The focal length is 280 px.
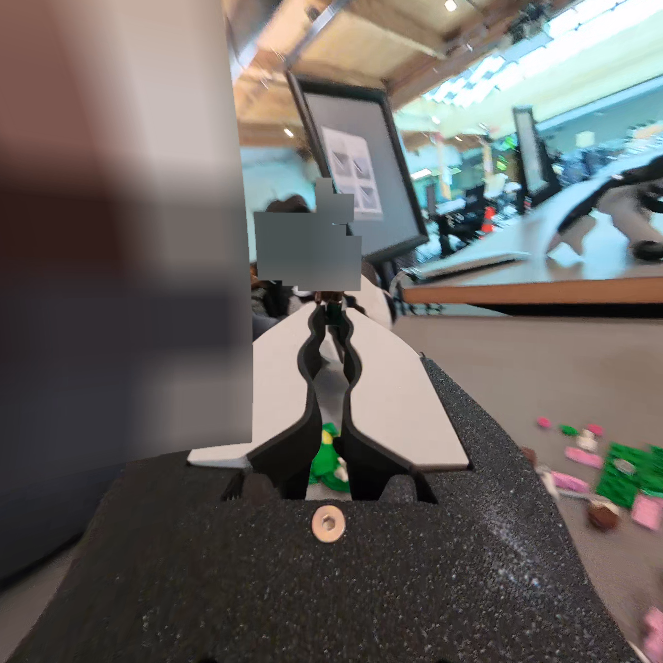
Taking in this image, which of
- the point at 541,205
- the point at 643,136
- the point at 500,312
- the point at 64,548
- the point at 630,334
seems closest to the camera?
the point at 64,548

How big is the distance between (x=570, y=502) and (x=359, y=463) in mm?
182

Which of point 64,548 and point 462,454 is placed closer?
point 462,454

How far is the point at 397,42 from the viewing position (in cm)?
410.1

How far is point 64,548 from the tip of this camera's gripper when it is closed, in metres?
0.319

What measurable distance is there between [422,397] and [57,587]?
0.314 metres

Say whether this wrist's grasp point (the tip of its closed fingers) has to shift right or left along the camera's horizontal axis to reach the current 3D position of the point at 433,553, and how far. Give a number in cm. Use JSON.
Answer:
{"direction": "right", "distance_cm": 1.6}

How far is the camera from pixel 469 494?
2.26 inches

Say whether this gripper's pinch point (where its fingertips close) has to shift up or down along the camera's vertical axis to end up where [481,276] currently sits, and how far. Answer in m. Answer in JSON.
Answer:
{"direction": "up", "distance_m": 0.086}

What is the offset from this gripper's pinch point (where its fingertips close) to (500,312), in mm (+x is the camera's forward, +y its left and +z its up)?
(310, -276, 21)

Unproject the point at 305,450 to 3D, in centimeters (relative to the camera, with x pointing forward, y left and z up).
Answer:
(7.1, 0.7, -3.0)

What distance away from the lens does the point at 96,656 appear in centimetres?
3.6

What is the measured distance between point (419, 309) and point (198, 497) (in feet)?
2.148

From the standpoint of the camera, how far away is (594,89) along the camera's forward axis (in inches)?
164.04

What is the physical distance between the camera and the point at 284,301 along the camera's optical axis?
1910 mm

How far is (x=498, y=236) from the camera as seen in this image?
82.3 centimetres

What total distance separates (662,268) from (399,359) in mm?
433

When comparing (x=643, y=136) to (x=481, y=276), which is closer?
(x=481, y=276)

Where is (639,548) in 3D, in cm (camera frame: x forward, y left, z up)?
(14.1, -15.6, -11.0)

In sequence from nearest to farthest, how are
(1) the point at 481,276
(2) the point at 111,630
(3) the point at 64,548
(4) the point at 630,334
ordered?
(2) the point at 111,630
(3) the point at 64,548
(4) the point at 630,334
(1) the point at 481,276

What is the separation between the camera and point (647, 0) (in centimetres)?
362.4

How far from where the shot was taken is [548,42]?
400.2 centimetres

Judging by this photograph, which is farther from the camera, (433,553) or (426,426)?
(426,426)

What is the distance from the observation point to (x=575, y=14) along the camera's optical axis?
3865mm

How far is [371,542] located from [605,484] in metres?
0.210

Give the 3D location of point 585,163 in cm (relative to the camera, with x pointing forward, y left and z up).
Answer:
(319.1, -291.8, 193.1)

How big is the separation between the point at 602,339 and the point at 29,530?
0.577 m
